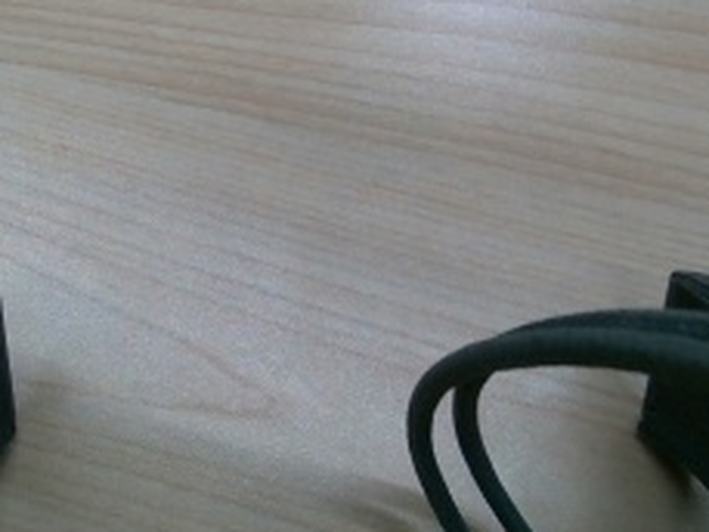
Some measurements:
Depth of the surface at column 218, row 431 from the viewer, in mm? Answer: 106 mm
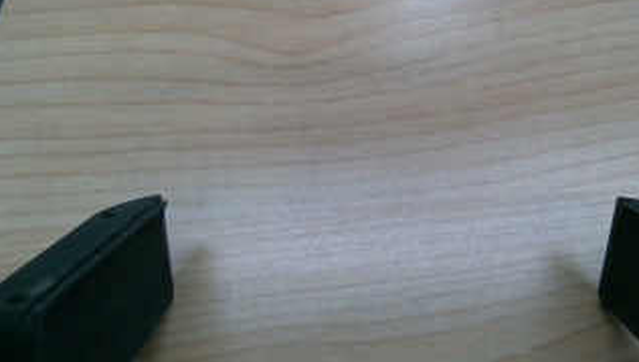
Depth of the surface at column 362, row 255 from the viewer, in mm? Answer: 99 mm
